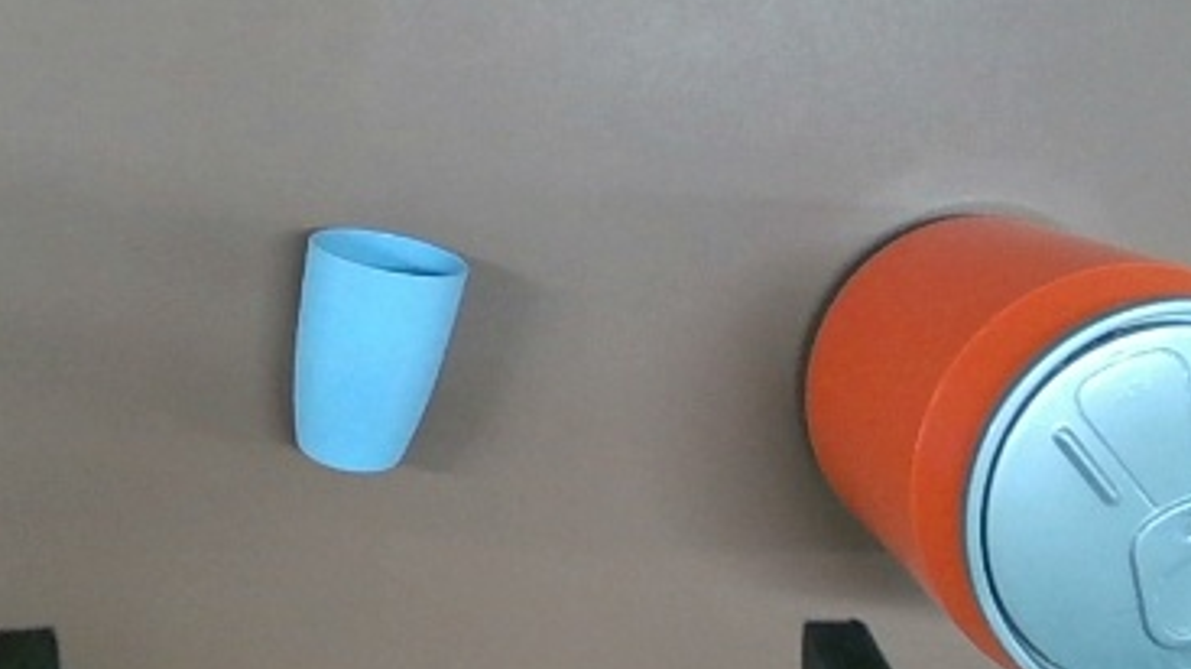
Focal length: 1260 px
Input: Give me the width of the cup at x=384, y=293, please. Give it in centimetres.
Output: roughly 7.0 cm
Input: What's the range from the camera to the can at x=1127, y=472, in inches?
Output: roughly 18.3 in
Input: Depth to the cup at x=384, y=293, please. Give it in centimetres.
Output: roughly 57.9 cm
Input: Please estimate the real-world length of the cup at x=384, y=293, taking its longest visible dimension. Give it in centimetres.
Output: roughly 11.7 cm
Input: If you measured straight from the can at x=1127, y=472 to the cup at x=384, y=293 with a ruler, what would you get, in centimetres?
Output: roughly 31.5 cm
